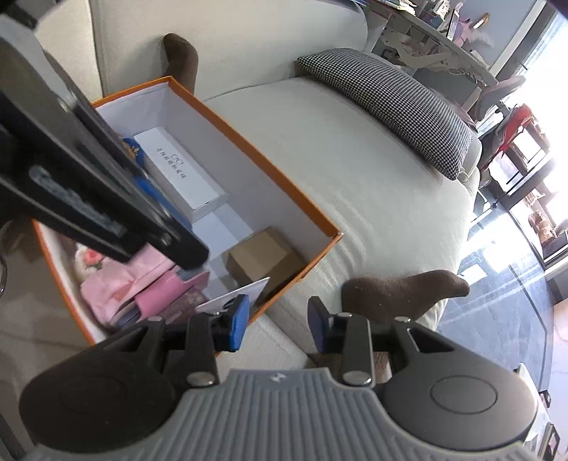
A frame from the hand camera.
Along the viewing direction, how far away is pixel [376, 132]? 52.3 cm
Distance between pixel [189, 365] and pixel [334, 271] please 28.2 cm
Can you tell how much farther the camera is from pixel [456, 215] than from pixel [158, 353]? 41.5 cm
Of pixel [205, 108] and pixel [340, 242], which is a longer way from the camera? Pixel [340, 242]
What's the camera depth reading for pixel [189, 365]? 6.1 cm
